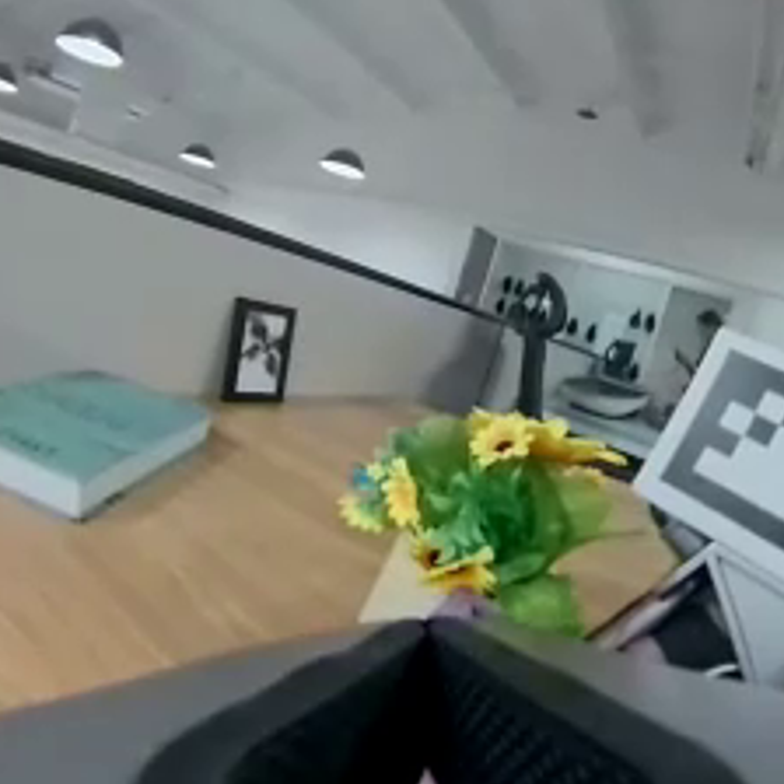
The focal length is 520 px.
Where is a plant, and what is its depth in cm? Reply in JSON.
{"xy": [484, 505], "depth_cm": 26.0}
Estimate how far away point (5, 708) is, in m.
0.160
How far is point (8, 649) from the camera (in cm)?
19.1
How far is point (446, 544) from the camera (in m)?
0.247
